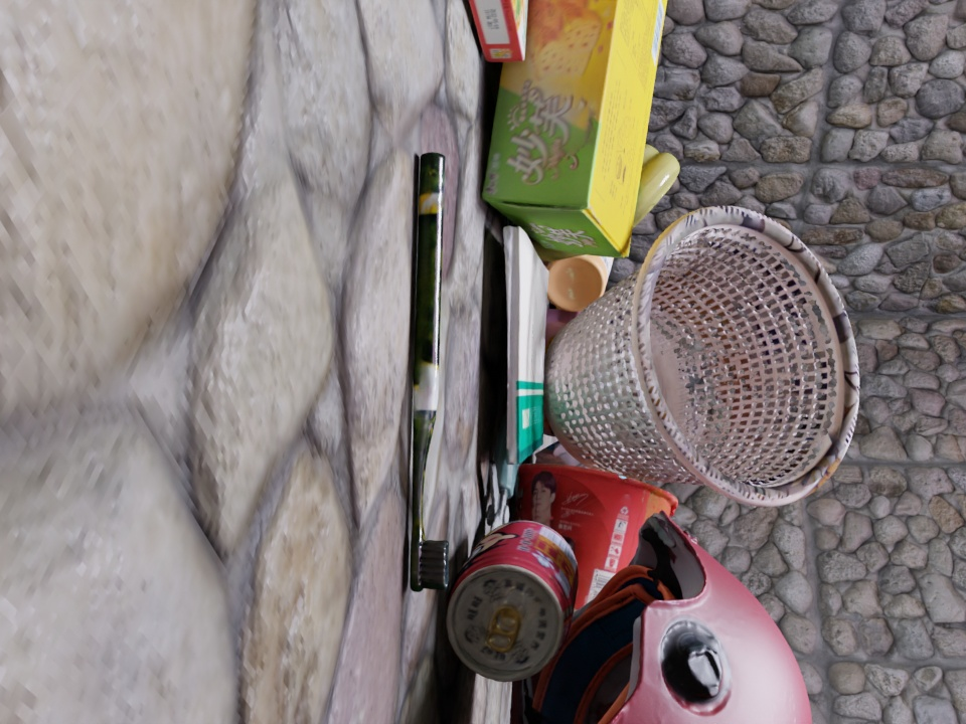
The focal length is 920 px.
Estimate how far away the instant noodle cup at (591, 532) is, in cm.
75.5
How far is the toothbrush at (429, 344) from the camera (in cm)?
38.9
